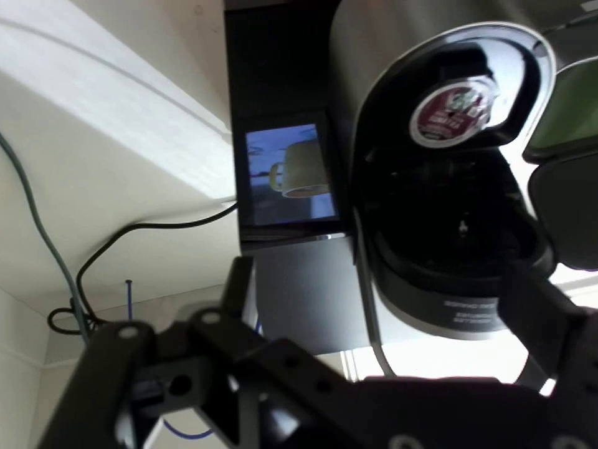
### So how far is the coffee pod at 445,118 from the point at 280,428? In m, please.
0.228 m.

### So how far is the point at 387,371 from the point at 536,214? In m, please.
0.240 m.

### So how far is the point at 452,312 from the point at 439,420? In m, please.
0.185 m.

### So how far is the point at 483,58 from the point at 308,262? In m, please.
0.170 m.

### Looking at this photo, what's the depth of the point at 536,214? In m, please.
0.434 m.

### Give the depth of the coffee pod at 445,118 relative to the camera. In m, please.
0.279 m.

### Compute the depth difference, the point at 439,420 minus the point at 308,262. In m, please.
-0.245 m.

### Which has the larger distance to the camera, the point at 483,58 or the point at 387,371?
The point at 387,371.

